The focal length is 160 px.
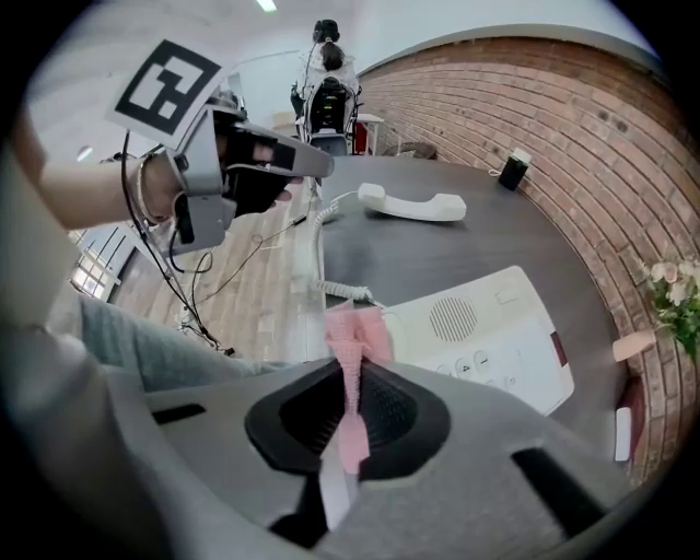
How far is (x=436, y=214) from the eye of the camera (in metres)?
0.273

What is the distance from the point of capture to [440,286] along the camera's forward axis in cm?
21.5

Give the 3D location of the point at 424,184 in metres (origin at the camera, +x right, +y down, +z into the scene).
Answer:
(0.193, -0.241, 0.387)

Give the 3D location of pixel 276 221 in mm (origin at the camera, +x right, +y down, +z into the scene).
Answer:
(-749, -519, 1483)

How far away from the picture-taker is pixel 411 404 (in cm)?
5.5

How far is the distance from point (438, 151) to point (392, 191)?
106.4 cm

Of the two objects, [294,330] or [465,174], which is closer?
[465,174]

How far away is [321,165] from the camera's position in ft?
0.466

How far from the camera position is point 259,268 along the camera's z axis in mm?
1176

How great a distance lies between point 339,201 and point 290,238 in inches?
45.21

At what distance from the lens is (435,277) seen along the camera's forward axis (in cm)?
22.2

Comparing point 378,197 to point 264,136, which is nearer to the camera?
point 264,136

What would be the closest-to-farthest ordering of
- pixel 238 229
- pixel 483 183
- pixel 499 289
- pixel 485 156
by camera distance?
pixel 499 289, pixel 483 183, pixel 485 156, pixel 238 229

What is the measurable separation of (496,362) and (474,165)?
3.460 feet

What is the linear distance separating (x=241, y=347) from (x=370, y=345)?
109.0 cm

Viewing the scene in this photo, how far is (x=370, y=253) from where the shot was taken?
0.803 feet

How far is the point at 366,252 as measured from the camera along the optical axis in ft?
0.808

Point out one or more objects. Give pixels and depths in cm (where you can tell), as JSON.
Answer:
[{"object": "table", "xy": [410, 257], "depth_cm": 24.1}, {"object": "coiled cord", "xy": [338, 290]}, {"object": "pink cloth", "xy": [352, 357], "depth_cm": 9.6}]
